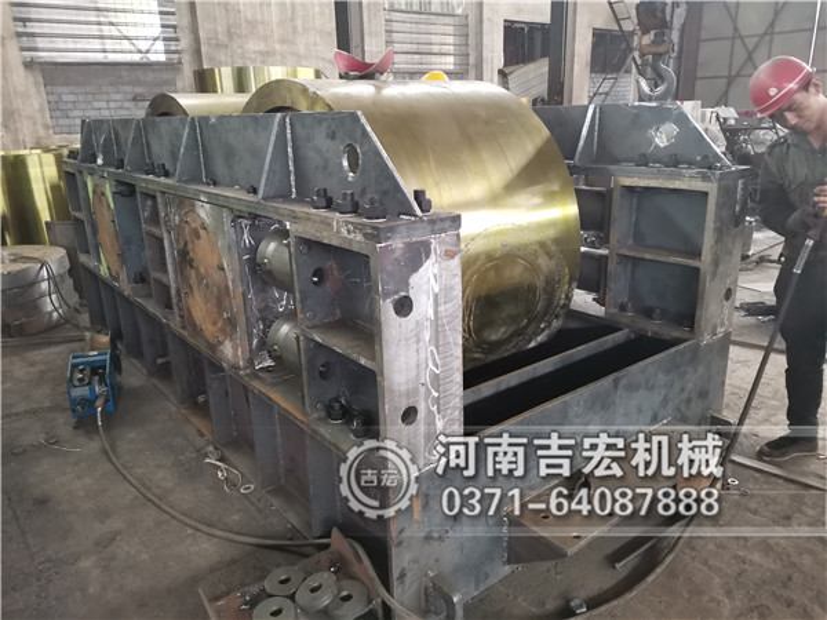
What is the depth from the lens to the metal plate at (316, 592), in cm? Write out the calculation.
Edges: (296, 592), (337, 592)
True size across the line of sight ≈ 13.0 cm
Size in pixels = 337 - 296 = 41 px
Focal length ≈ 620 px
Distance from the camera = focal length · true size / size in pixels = 620 · 13.0 / 41 = 196.6 cm
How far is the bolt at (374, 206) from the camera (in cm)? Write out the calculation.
Edges: (361, 212), (387, 212)
True size across the line of sight ≈ 6.4 cm
Size in pixels = 387 - 361 = 26 px
Distance from the camera = focal length · true size / size in pixels = 620 · 6.4 / 26 = 152.6 cm
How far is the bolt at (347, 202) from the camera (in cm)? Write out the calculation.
Edges: (335, 204), (359, 204)
True size across the line of sight ≈ 6.5 cm
Size in pixels = 359 - 335 = 24 px
Distance from the camera = focal length · true size / size in pixels = 620 · 6.5 / 24 = 167.9 cm
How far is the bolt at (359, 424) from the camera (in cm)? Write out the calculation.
Edges: (358, 413), (358, 438)
True size across the line of sight ≈ 8.3 cm
Size in pixels = 438 - 413 = 25 px
Distance from the camera = focal length · true size / size in pixels = 620 · 8.3 / 25 = 205.8 cm
